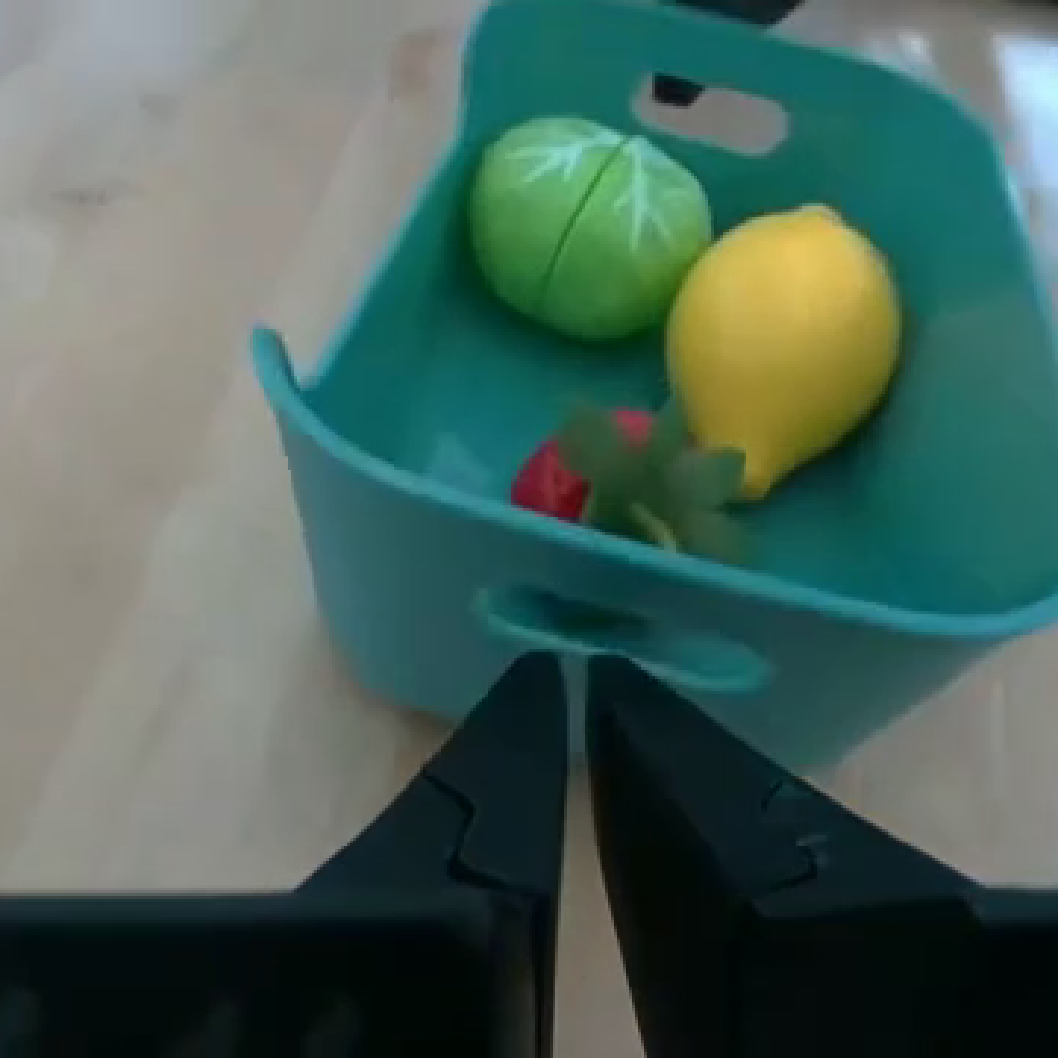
If you trim the photo inward from its right edge, which gets cut off first, the green ball or the yellow lemon?
1: the yellow lemon 2: the green ball
1
Tapping the yellow lemon on its right side as the camera sees it: will that move the yellow lemon away from the strawberry @ (615, 474)?
1: no 2: yes
1
